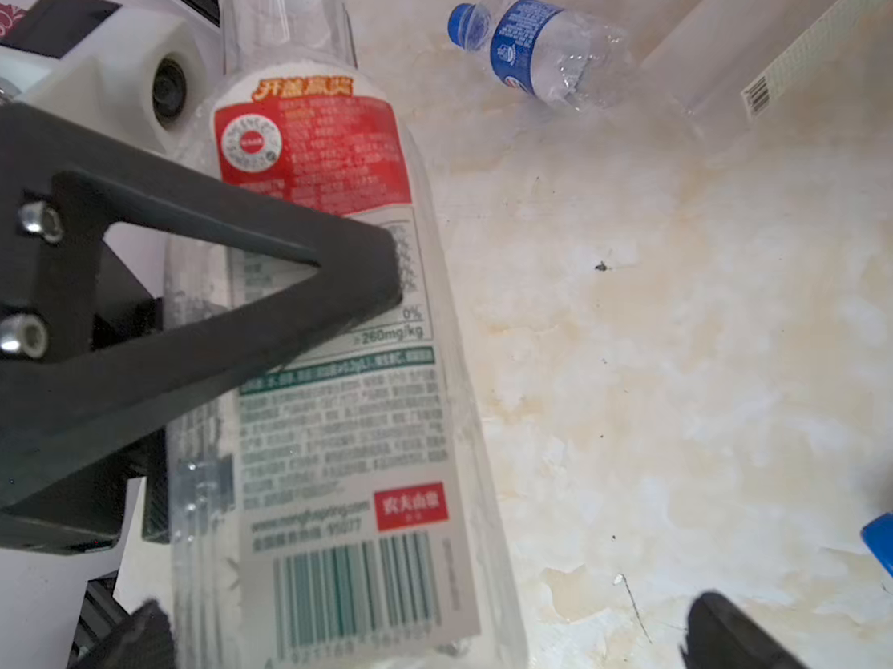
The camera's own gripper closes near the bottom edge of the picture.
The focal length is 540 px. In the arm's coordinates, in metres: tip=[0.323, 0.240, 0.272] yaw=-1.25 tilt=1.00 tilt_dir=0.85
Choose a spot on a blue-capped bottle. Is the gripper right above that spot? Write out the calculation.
Blue-capped bottle: at (549, 50)
Where the gripper would land: (421, 626)
Offset right in the image: about -0.038 m, after correcting for the viewing angle (in raw pixels, the point is right of the landing spot)
Offset up in the image: about 0.291 m
Image right, in the arm's axes = (cos(yaw), sin(yaw)) = (cos(-1.25), sin(-1.25)) = (0.315, -0.949)
Image up, in the arm's axes = (-sin(yaw), cos(yaw)) = (0.949, 0.315)
Move = offset right * image right + offset up * image up = -0.038 * (0.315, -0.949) + 0.291 * (0.949, 0.315) = (0.264, 0.128) m
New position = tip + move = (0.323, 0.240) + (0.264, 0.128) = (0.587, 0.368) m
Distance to move = sqrt(0.264^2 + 0.128^2) = 0.293 m
Lined up (within 0.02 m)? 0.293 >= 0.02, so no
